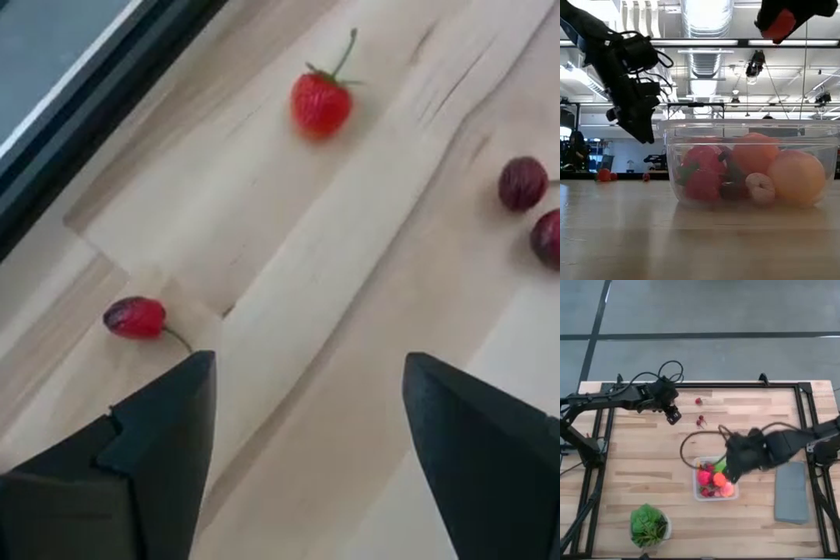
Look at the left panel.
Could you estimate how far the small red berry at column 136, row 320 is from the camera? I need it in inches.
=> 7.6 inches.
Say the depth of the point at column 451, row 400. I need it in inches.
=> 3.3 inches.
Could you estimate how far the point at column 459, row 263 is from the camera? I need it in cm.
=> 20.6 centimetres.
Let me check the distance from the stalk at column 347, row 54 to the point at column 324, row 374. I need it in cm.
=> 14.0 centimetres.
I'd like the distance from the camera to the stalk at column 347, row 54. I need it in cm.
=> 22.6 centimetres.
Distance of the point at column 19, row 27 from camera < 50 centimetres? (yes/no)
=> No.
